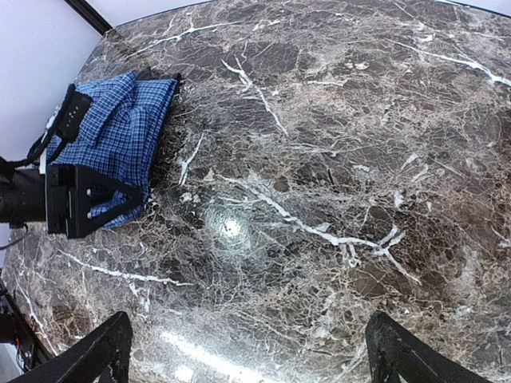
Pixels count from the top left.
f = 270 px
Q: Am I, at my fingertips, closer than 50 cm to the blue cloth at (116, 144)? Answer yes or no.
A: yes
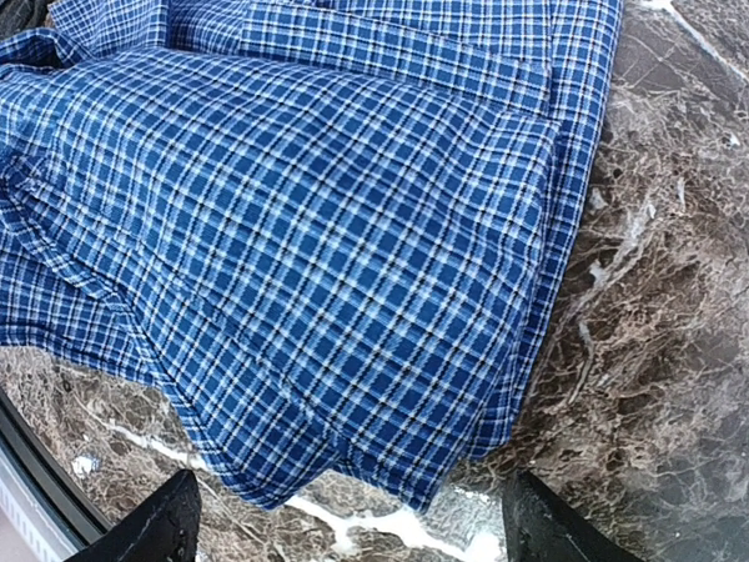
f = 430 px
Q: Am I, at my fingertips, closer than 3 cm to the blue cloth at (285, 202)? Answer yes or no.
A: no
